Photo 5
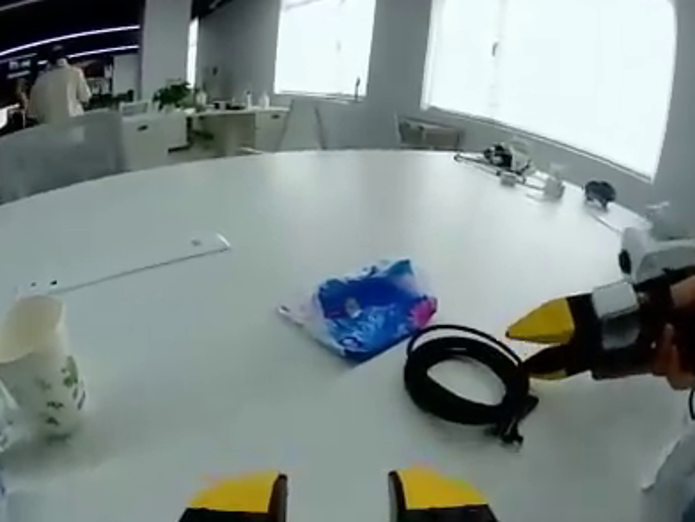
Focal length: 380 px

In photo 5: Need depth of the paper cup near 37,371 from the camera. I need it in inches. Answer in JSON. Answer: {"value_in": 6.1}
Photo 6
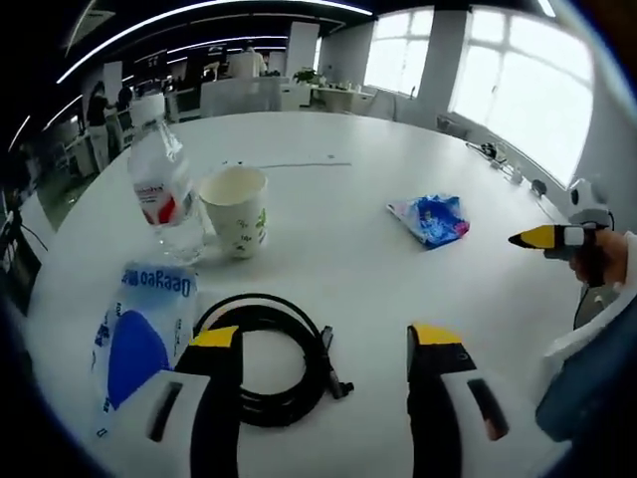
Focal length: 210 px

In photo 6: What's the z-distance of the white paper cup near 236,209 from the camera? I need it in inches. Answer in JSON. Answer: {"value_in": 6.4}
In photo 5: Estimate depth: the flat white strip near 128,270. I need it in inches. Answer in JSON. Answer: {"value_in": 15.5}
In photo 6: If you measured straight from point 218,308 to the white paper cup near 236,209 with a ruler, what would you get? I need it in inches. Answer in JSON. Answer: {"value_in": 3.7}
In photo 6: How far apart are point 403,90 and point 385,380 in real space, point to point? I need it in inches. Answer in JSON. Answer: {"value_in": 147.2}
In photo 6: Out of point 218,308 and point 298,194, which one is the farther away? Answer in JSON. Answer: {"value": "point 298,194"}
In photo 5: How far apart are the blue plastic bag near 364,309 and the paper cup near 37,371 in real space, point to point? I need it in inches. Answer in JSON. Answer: {"value_in": 10.9}
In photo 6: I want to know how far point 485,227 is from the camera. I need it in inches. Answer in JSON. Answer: {"value_in": 13.2}
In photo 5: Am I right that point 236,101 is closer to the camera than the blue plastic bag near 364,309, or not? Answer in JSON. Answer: {"value": false}
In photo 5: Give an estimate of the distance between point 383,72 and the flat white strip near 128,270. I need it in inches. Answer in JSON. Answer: {"value_in": 117.1}
